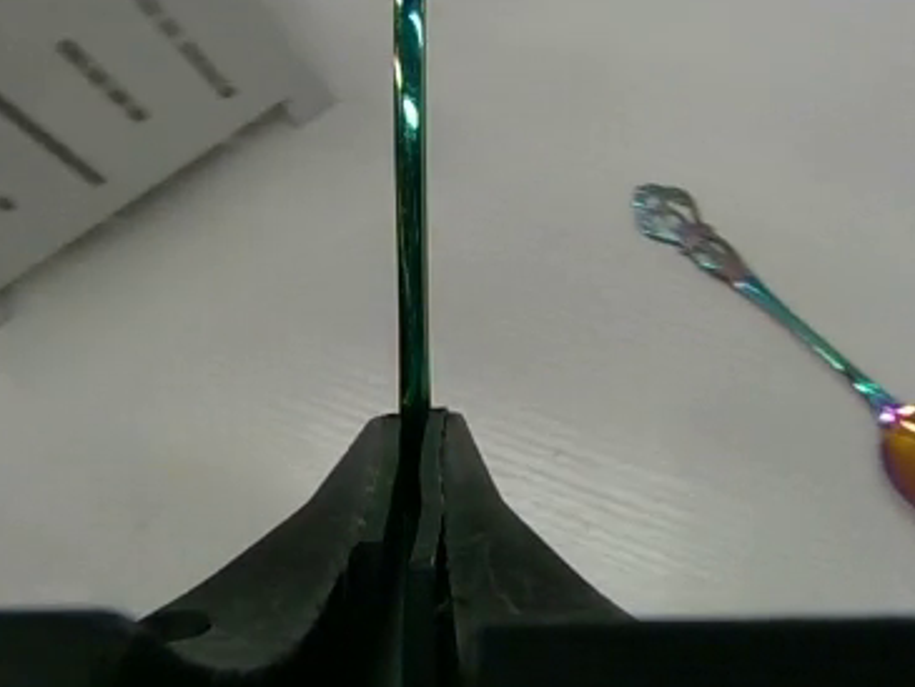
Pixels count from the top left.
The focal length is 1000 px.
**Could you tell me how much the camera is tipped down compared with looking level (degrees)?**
63°

